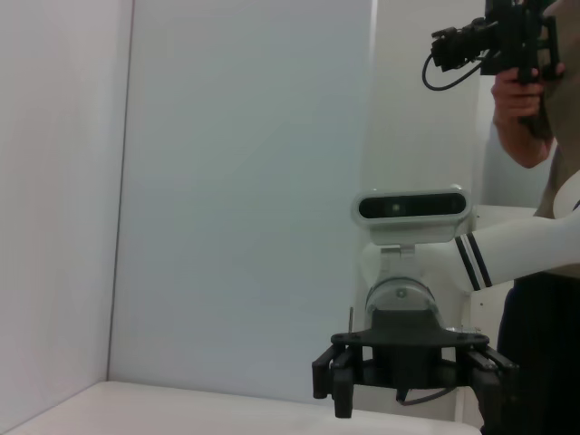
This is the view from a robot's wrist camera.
[request] For the surface at 485,142 and the surface at 29,71, whose distance to the camera is larger? Answer in a sentence.
[reply] Between the surface at 485,142 and the surface at 29,71, the greater distance from the camera belongs to the surface at 485,142.
[request] For the surface at 450,314 and the surface at 57,32, whose distance to the camera is larger? Answer in a sentence.
[reply] Between the surface at 450,314 and the surface at 57,32, the greater distance from the camera belongs to the surface at 450,314.
[request] For the surface at 497,298 and the surface at 178,313, whose distance to the camera is larger? Answer in a sentence.
[reply] Between the surface at 497,298 and the surface at 178,313, the greater distance from the camera belongs to the surface at 497,298.
[request] What depth would a depth sensor at the camera report for the surface at 80,180? Roughly is fine. Answer in a sentence.
[reply] The surface at 80,180 appears at a camera distance of 788 mm.
